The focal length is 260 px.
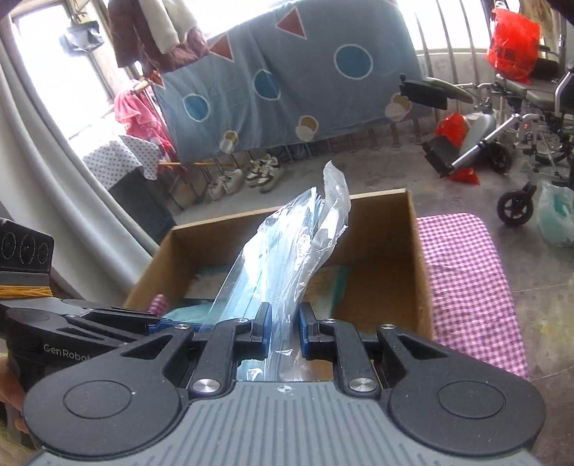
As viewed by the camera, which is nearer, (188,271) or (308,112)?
(188,271)

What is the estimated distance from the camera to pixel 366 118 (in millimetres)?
1381

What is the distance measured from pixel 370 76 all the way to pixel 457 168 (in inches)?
31.67

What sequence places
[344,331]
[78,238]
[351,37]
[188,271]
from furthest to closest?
[351,37] > [78,238] > [188,271] > [344,331]

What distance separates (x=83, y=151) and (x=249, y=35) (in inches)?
43.55

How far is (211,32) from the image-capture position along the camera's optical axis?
1.21 meters

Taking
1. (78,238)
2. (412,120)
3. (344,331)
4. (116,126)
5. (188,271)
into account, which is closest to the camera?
(344,331)

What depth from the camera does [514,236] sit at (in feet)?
2.42

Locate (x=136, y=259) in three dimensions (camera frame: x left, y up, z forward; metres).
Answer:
(0.690, -0.068, 1.115)

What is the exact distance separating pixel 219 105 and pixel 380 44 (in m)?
1.05

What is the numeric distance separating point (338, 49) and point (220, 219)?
130.5 cm

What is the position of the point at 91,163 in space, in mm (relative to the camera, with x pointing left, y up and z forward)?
(995, 418, 1071)

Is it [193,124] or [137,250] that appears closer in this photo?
[137,250]

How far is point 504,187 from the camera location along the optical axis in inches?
35.75

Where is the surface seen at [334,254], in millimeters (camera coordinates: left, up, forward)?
(-67, -13, 359)

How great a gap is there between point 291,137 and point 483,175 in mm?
1144

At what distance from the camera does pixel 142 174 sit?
4.416 ft

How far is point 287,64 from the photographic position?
1255 millimetres

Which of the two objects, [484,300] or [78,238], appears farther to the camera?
[78,238]

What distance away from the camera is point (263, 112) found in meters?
1.50

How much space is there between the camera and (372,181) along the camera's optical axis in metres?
1.31

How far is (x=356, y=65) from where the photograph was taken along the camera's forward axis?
116.3 cm

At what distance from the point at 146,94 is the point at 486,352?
222.6 cm
